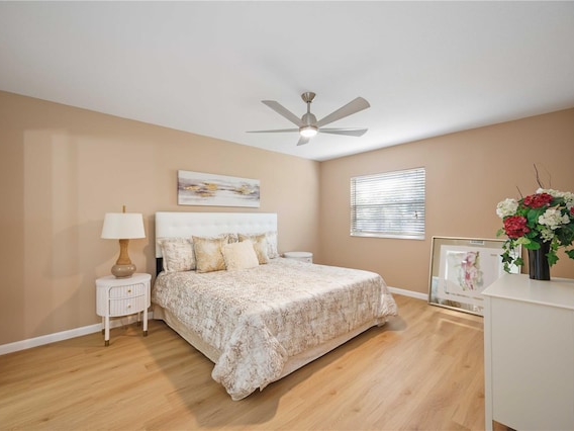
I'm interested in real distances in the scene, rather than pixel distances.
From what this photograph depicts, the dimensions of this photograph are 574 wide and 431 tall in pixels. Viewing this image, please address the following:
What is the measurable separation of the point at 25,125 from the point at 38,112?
19 centimetres

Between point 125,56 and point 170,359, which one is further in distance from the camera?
point 170,359

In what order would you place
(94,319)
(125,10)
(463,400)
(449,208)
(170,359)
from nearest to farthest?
(125,10)
(463,400)
(170,359)
(94,319)
(449,208)

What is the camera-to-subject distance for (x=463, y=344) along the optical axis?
279cm

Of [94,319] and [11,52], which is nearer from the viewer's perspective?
[11,52]

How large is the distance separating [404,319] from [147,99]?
12.9ft

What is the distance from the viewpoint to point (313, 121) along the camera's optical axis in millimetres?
2609

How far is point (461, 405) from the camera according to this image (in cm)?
190

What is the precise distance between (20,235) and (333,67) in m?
3.34

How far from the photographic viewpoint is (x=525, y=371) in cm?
154

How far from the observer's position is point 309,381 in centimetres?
216

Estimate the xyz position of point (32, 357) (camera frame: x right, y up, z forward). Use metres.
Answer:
(-2.36, -1.32, 2.49)

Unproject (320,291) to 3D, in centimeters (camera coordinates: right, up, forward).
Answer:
(31, -71, 254)

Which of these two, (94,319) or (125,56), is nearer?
(125,56)

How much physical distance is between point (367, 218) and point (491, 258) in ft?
6.26

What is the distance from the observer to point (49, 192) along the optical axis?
2.79m

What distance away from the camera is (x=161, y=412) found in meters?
1.80

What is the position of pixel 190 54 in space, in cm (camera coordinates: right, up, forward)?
(-73, 121, 203)

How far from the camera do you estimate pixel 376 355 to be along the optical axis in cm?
258

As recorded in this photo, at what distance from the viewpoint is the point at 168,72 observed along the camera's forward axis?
229 centimetres

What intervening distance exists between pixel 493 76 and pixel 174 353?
12.6 feet

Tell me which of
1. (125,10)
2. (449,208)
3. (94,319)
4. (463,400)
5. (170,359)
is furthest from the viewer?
(449,208)

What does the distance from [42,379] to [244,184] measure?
3163mm
